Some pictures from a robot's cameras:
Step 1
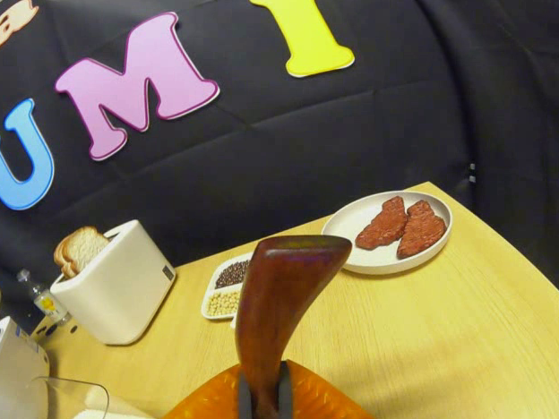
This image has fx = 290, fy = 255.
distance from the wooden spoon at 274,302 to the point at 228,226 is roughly 60.6 cm
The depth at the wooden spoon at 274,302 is 9.0 cm.
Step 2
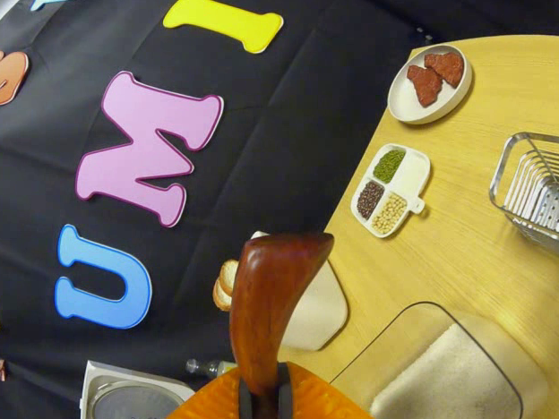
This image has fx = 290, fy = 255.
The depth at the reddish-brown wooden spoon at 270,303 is 9.1 cm.
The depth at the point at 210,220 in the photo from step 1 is 67.6 cm.
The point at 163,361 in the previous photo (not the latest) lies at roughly 33.2 cm from the camera.
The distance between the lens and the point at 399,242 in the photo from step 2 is 42.0 cm.
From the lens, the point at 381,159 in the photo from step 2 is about 51.9 cm away.
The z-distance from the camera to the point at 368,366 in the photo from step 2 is 34.9 cm.
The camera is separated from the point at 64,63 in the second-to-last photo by 48.6 cm.
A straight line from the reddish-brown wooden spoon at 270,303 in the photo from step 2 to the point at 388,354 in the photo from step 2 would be 34.0 cm long.
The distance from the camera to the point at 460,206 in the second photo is 32.6 cm.
